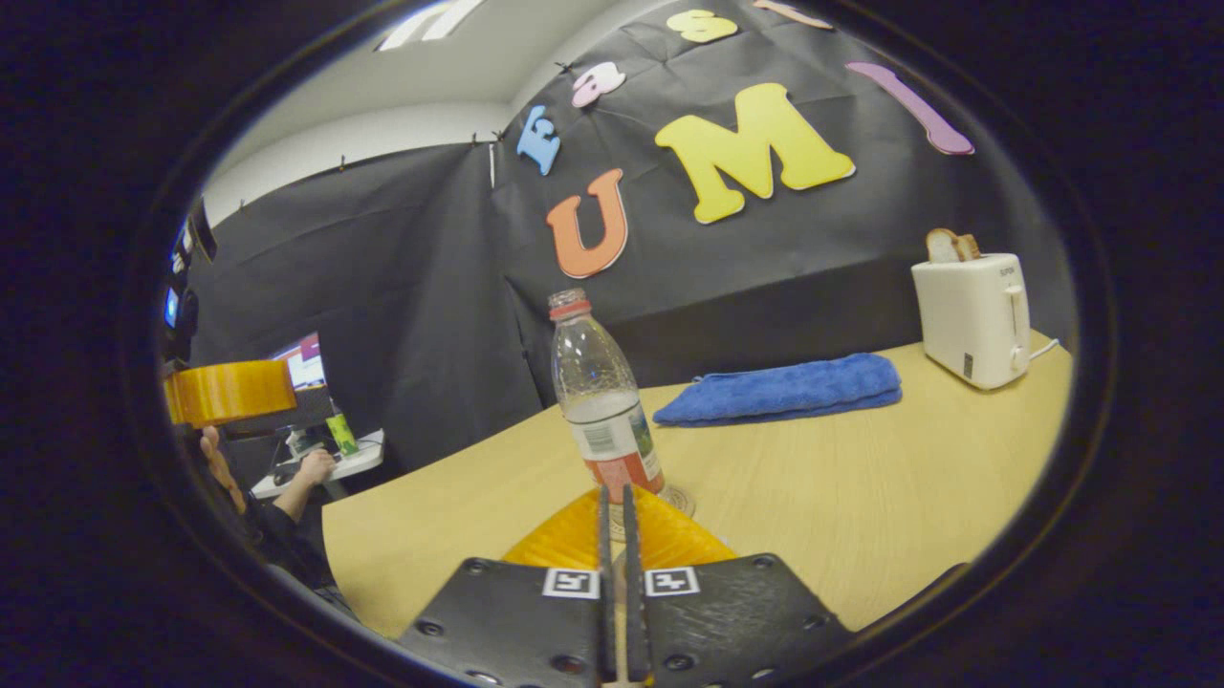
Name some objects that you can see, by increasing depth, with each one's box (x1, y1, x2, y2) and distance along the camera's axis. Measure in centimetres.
clear plastic bottle: [549, 289, 692, 513], 21.6 cm
blue towel: [653, 354, 901, 427], 31.6 cm
orange letter U: [546, 168, 627, 279], 83.7 cm

